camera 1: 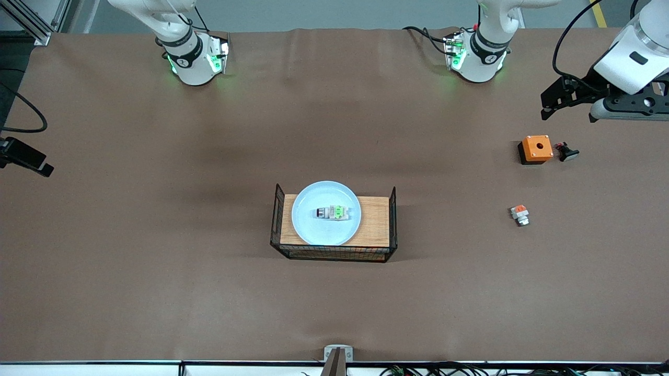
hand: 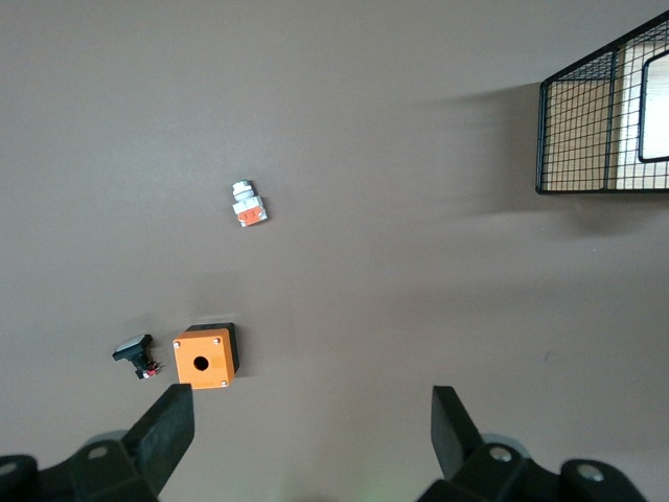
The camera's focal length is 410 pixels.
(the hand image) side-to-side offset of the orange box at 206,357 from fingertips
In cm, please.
left 17.6
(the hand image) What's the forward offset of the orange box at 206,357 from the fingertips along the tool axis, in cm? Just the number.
39.7
